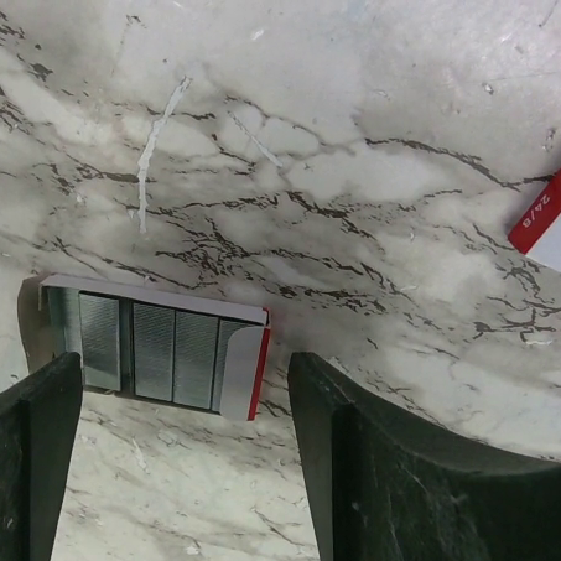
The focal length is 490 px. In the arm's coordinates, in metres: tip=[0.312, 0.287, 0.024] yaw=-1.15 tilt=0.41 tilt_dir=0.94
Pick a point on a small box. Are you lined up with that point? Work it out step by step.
Small box: pixel (559, 232)
Going straight down, the gripper lands at: (185, 359)
Offset right in the image ≈ 0.086 m
Offset up in the image ≈ 0.051 m
Image right, in the arm's axes = (cos(yaw), sin(yaw)) = (cos(-1.15), sin(-1.15)) = (0.408, -0.913)
Image up, in the arm's axes = (-sin(yaw), cos(yaw)) = (0.913, 0.408)
Move = offset right * image right + offset up * image up = 0.086 * (0.408, -0.913) + 0.051 * (0.913, 0.408) = (0.082, -0.058) m
New position = tip + move = (0.312, 0.287) + (0.082, -0.058) = (0.394, 0.229) m
Distance to move = sqrt(0.082^2 + (-0.058)^2) = 0.100 m
Lined up (within 0.02 m)? 0.100 >= 0.02, so no
